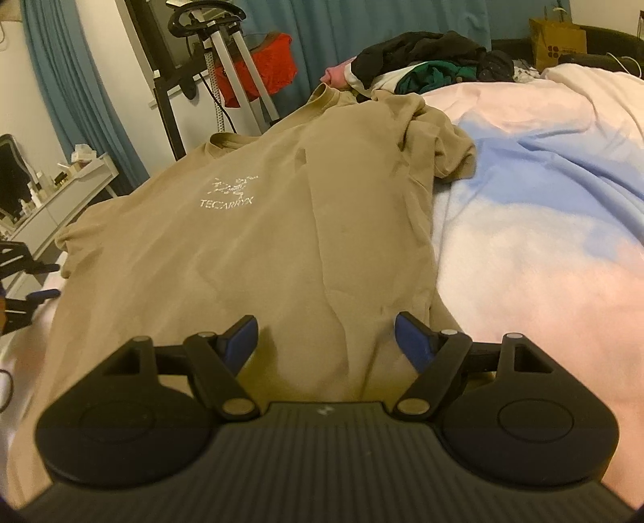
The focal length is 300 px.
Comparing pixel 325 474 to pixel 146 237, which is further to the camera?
pixel 146 237

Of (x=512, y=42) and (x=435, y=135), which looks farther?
(x=512, y=42)

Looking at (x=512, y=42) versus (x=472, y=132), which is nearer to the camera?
(x=472, y=132)

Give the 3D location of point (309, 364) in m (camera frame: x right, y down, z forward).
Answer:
(-0.009, 0.055, 0.137)

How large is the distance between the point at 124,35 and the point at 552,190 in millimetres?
1957

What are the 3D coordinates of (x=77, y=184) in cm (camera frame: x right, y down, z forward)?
(-123.3, -32.9, 105.9)

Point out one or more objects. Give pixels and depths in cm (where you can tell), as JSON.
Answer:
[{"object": "bed cover", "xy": [543, 225], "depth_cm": 15.8}, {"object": "red garment", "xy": [262, 68], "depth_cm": 90.0}, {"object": "white desk", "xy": [60, 197]}, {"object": "tan T-shirt", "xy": [250, 241], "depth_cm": 21.7}]

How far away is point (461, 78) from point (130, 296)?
1076 millimetres

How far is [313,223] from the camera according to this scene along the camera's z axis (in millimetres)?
216

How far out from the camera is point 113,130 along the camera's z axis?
1312mm

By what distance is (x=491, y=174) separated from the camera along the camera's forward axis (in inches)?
8.42

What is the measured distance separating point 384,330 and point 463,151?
16.1 centimetres

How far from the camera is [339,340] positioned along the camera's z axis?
14.6cm

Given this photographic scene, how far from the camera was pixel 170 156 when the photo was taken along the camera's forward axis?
1.54m

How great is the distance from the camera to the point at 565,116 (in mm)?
243

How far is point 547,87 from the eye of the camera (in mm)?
301

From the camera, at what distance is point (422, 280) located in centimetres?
16.3

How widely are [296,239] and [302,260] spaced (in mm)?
22
